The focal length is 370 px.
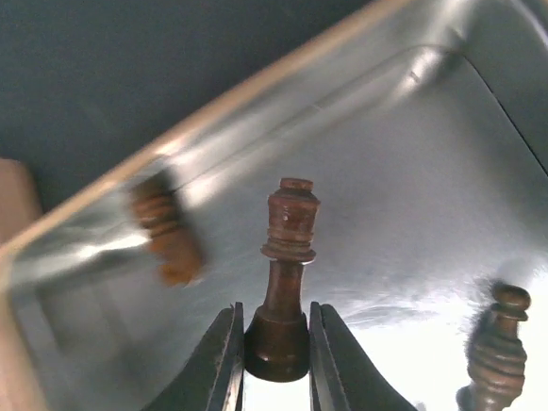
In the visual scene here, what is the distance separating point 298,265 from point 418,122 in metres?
0.087

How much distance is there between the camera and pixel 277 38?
157 millimetres

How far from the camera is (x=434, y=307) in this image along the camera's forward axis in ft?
0.459

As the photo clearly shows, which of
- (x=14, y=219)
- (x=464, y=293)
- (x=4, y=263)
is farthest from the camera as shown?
(x=14, y=219)

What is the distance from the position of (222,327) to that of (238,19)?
13.6cm

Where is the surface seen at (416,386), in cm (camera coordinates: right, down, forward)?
(5.4, 6.8, 14.1)

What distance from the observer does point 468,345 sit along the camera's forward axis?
0.450ft

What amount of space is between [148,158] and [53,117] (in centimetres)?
10.5

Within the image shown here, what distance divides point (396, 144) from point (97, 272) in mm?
143

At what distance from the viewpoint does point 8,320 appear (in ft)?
0.387

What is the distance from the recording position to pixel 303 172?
0.493 feet

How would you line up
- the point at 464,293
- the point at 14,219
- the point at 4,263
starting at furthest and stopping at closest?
1. the point at 14,219
2. the point at 464,293
3. the point at 4,263

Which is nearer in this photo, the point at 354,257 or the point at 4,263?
the point at 4,263

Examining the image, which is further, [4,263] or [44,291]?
[44,291]

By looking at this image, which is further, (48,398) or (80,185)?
(80,185)

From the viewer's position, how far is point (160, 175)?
0.128 meters

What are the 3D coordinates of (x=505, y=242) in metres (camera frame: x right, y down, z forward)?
(0.084, 0.013, 0.135)

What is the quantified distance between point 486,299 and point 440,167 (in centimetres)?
5.1

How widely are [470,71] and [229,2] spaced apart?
0.104 m

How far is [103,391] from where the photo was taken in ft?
0.549

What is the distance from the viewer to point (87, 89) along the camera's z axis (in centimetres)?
17.4

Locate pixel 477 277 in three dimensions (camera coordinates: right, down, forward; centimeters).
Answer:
(7.5, 2.6, 13.7)

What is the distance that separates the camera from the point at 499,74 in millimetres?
125
